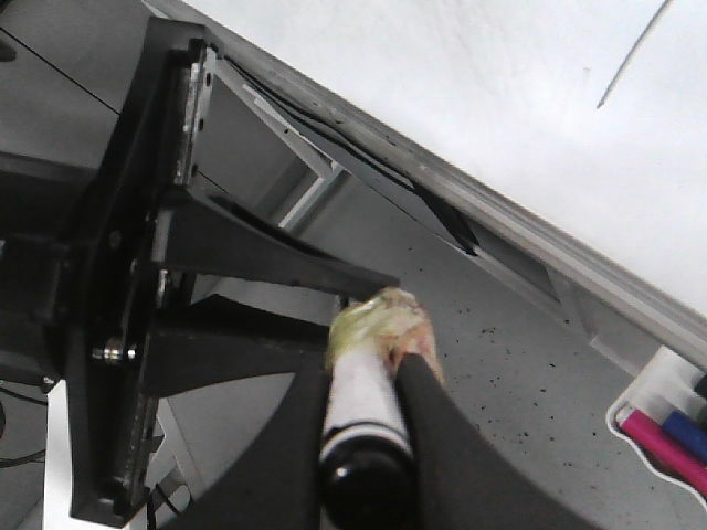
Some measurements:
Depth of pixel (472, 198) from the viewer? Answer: Roughly 27.0 cm from the viewpoint.
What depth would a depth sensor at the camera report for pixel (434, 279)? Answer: Depth: 123.9 cm.
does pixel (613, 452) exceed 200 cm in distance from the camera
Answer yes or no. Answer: no
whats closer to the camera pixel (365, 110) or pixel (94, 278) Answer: Pixel (94, 278).
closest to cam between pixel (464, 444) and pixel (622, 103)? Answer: pixel (464, 444)
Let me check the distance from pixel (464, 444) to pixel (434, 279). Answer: About 117.3 cm.
